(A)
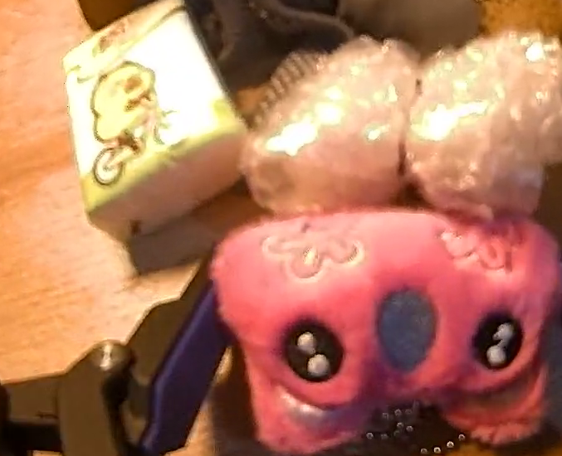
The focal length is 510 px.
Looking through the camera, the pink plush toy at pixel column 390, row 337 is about 3.8 inches away.
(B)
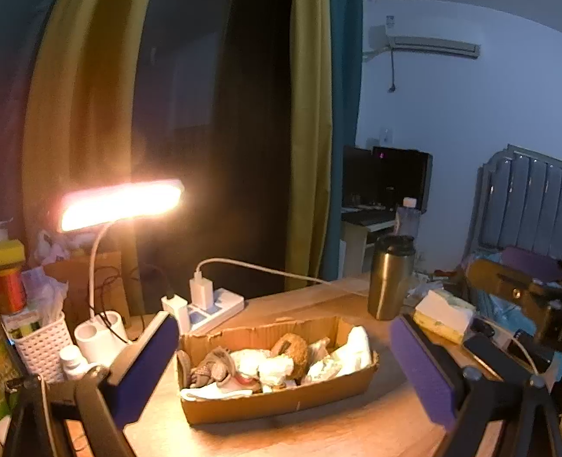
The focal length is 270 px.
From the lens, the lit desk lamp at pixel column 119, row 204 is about 8.6 inches away.
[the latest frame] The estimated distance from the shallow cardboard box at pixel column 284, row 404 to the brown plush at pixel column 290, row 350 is 3.1 inches.
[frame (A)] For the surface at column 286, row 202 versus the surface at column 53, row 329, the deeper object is the surface at column 53, row 329.
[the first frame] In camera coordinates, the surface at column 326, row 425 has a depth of 3.9 inches.
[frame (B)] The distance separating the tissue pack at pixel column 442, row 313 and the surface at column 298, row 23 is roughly 43.9 inches.
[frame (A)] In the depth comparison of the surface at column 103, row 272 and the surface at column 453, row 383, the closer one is the surface at column 453, row 383.
